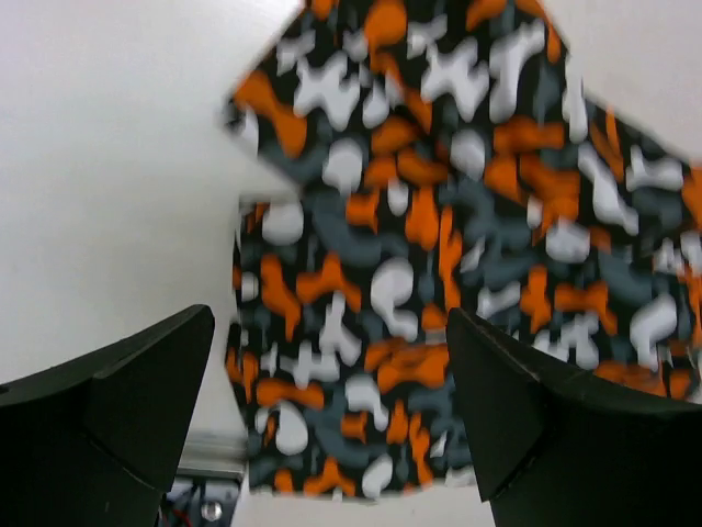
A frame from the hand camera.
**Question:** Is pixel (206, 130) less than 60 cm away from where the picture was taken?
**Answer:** Yes.

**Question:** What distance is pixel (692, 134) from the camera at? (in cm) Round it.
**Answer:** That's 35 cm.

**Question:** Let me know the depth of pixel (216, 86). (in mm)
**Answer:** That's 288 mm.

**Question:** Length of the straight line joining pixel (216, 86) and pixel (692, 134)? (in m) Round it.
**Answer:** Estimated: 0.38 m.

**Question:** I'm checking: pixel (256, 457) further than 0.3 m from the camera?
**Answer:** Yes.

